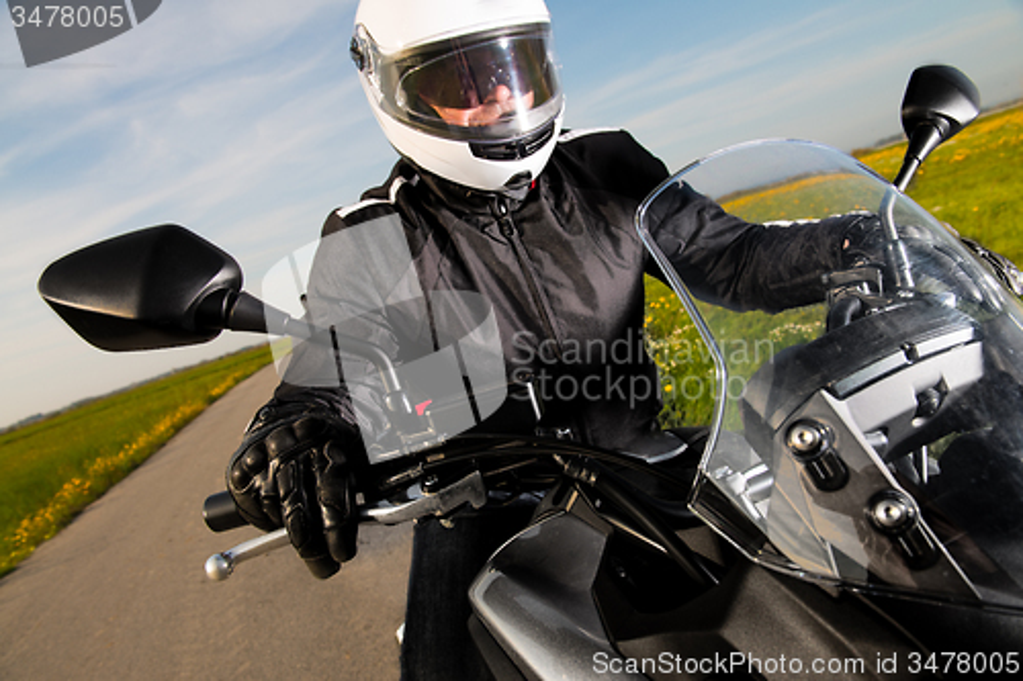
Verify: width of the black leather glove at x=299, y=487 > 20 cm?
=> No.
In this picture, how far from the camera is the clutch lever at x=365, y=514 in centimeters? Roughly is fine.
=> 48
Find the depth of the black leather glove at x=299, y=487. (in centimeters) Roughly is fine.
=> 46
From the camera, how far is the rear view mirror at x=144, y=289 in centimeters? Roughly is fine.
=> 41
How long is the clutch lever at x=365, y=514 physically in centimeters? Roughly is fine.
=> 20
